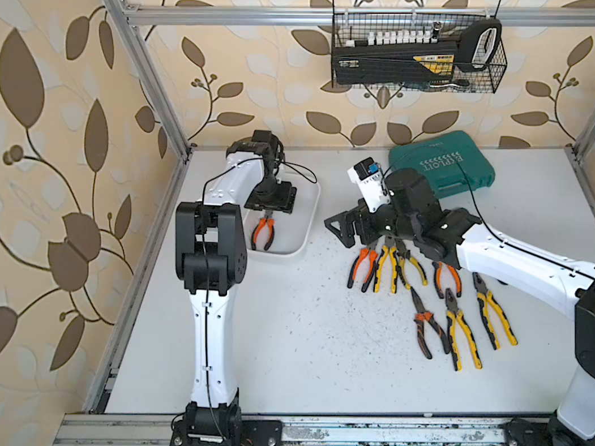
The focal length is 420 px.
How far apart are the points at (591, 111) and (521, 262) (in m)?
0.83
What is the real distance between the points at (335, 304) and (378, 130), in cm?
52.7
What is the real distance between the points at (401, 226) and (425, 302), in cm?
30.9
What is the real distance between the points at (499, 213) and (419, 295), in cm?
32.3
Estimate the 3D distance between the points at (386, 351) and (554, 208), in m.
0.59
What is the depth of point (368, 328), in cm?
89.7
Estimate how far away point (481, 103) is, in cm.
114.3
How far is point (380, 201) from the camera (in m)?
0.75
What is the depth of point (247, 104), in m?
1.14
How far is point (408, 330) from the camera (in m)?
0.89
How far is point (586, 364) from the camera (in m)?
0.50
